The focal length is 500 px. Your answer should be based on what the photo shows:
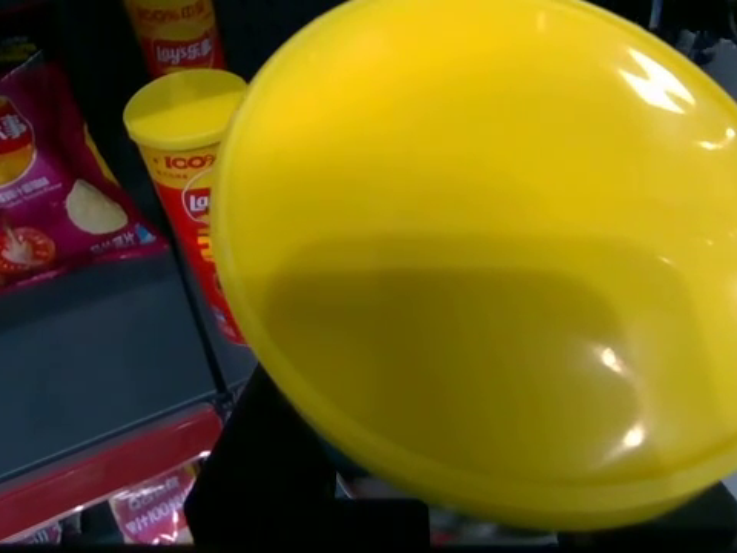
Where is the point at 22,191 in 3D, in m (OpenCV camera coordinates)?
(-0.274, -0.067, 0.410)

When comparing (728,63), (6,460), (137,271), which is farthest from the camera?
(728,63)

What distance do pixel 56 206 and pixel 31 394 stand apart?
5.91 inches

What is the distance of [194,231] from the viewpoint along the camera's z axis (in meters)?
0.32

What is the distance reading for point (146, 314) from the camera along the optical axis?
44.2cm

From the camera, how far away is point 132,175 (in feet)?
1.71

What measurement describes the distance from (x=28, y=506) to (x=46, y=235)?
209mm

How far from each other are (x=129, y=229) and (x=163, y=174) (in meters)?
0.21

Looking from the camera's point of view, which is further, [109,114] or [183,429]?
[109,114]

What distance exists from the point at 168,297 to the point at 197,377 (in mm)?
88

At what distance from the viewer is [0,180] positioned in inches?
15.82

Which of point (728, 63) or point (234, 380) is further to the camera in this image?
point (728, 63)

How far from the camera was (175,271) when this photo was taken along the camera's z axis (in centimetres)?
47.2

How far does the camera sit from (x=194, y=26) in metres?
0.41

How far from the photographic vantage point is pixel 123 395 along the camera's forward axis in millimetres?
396

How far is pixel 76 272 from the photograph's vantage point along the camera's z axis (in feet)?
1.54

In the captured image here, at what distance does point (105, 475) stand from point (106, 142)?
321 millimetres

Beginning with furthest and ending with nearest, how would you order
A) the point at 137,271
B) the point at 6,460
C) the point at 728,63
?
the point at 728,63, the point at 137,271, the point at 6,460

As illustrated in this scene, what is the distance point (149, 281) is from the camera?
46.4 cm

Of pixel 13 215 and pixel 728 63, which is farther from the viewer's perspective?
pixel 728 63

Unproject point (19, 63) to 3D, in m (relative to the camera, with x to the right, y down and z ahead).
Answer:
(-0.274, -0.167, 0.408)

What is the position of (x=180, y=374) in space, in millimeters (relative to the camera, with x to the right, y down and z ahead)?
(-150, 78, 409)
